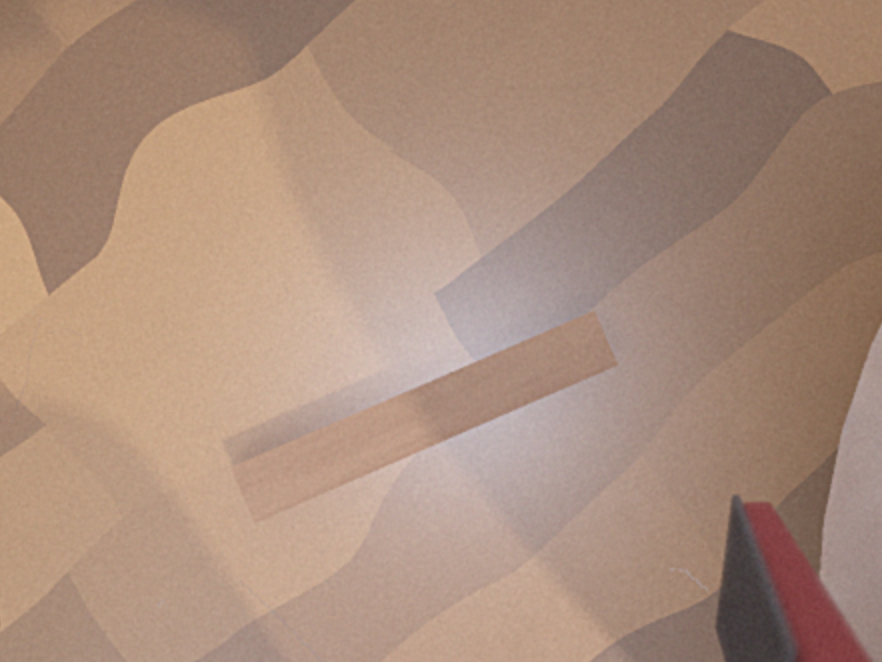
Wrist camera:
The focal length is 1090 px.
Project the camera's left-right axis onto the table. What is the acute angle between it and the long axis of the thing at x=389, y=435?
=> Approximately 23°.
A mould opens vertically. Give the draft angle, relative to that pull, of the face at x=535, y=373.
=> Approximately 90°.
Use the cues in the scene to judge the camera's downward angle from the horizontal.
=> Approximately 87°.
